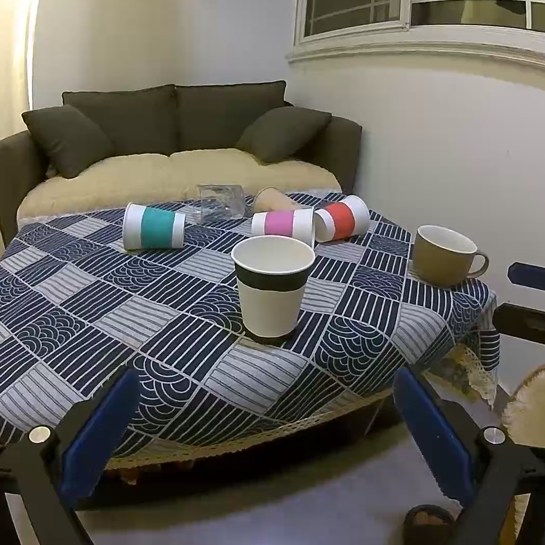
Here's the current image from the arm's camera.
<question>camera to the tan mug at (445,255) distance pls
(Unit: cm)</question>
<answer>It's 40 cm away.</answer>
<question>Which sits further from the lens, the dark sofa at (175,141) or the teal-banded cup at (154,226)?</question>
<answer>That would be the dark sofa.</answer>
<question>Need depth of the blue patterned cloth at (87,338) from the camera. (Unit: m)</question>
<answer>About 0.29 m.</answer>
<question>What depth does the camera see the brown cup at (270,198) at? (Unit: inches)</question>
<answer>Roughly 21 in from the viewpoint.</answer>
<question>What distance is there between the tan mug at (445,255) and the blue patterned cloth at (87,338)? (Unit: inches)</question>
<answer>Just about 18 in.</answer>
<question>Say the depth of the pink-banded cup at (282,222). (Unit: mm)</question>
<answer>It's roughly 461 mm from the lens.</answer>
